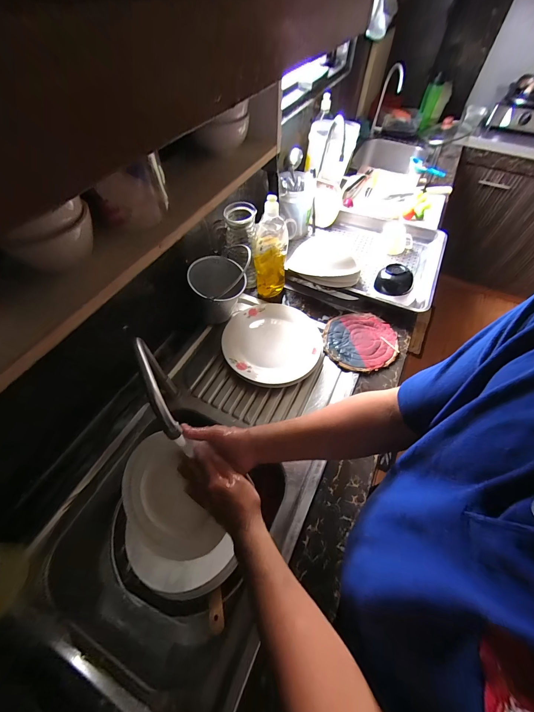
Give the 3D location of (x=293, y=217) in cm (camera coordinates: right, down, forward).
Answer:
(9.0, -47.1, 93.7)

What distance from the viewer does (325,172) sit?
1.038m

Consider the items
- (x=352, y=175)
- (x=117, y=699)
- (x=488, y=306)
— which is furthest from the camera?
(x=488, y=306)

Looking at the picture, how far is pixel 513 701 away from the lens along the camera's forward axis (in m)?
0.130

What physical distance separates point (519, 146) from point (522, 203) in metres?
0.283

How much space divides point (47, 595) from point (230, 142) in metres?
0.866

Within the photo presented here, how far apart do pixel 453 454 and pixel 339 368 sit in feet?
1.500

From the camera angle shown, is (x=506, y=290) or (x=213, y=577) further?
(x=506, y=290)

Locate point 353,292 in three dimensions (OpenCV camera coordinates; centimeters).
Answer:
(24.6, -17.9, 78.3)

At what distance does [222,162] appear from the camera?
0.560 m

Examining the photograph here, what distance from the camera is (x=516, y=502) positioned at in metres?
0.175

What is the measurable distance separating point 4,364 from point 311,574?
53.1 centimetres

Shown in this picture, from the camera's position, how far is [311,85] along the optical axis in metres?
1.039

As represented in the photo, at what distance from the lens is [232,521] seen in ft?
1.314

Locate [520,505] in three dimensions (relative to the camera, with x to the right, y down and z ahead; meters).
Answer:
(0.158, 0.093, 0.171)

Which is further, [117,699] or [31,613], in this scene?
[31,613]

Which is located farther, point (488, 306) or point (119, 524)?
point (488, 306)

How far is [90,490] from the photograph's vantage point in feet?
1.765

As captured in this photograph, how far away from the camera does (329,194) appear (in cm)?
101.6

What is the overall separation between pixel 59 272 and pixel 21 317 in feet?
0.212

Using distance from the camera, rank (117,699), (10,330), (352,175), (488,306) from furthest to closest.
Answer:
(488,306)
(352,175)
(117,699)
(10,330)

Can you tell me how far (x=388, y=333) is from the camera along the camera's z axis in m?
0.754

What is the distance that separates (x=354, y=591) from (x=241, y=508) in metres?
0.169
